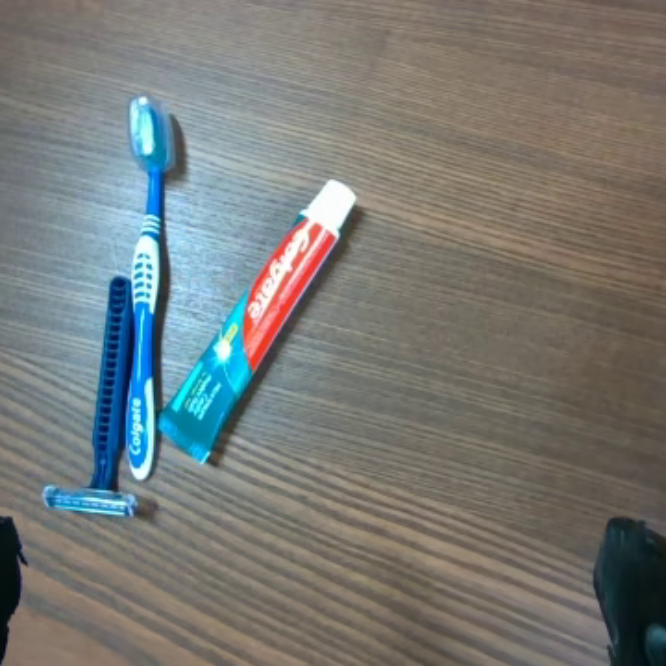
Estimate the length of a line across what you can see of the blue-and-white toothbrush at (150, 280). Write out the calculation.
Physical size: about 18.3 cm
Edge pixels: (149, 474), (151, 100)
Apparent size = sqrt((151 - 149)^2 + (474 - 100)^2) = 374 px
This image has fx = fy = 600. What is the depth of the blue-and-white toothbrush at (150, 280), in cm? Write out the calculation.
Depth = focal length * physical size / apparent size = 600 * 18.3 / 374 = 29.4 cm
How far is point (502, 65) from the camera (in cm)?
30.3
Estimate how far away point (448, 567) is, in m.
0.269
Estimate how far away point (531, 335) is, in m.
0.280
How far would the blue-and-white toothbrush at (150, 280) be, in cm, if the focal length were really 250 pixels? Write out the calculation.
Depth = focal length * physical size / apparent size = 250 * 18.3 / 374 = 12.2 cm
